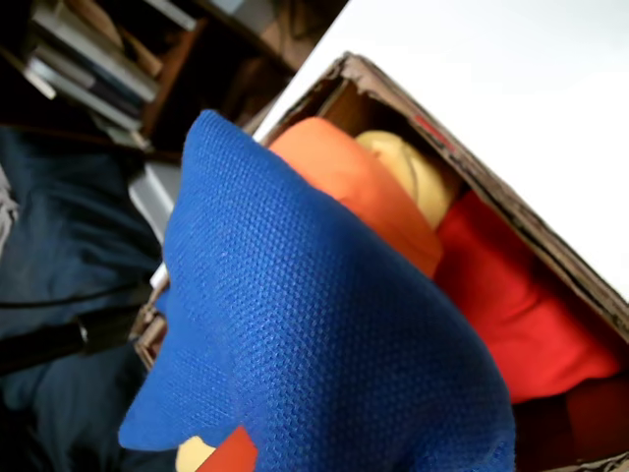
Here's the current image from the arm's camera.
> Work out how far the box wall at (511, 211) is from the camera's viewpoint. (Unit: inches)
It's 3.7 in away.
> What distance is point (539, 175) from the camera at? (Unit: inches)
About 5.7 in.
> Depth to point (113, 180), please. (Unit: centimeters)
The camera is 70.4 cm from point (113, 180).
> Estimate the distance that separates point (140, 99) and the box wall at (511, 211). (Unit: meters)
Around 0.730 m, point to point.
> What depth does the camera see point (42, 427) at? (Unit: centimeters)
It's about 40.3 cm away.
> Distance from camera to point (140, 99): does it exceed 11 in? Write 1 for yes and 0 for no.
1
